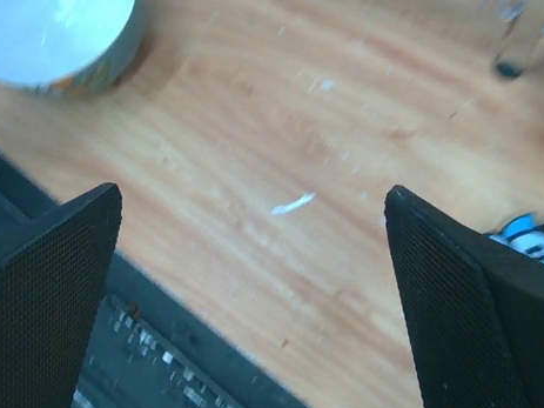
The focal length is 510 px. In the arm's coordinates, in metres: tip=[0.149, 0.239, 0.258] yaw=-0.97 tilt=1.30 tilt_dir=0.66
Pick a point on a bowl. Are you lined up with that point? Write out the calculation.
Bowl: pixel (56, 14)
Spot straight below the gripper: (326, 291)
Error right in the picture ≈ -0.250 m
Error up in the picture ≈ 0.259 m
Picture right, in the arm's axes = (cos(yaw), sin(yaw)) = (cos(-0.97), sin(-0.97)) = (0.565, -0.825)
Picture up, in the arm's axes = (-sin(yaw), cos(yaw)) = (0.825, 0.565)
Move = error right × picture right + error up × picture up = -0.250 × (0.565, -0.825) + 0.259 × (0.825, 0.565) = (0.072, 0.353) m
New position = tip + move = (0.149, 0.239) + (0.072, 0.353) = (0.221, 0.592) m
Distance to move = √(0.072² + 0.353²) = 0.360 m
Lined up (within 0.02 m)? 0.360 ≥ 0.02, so no
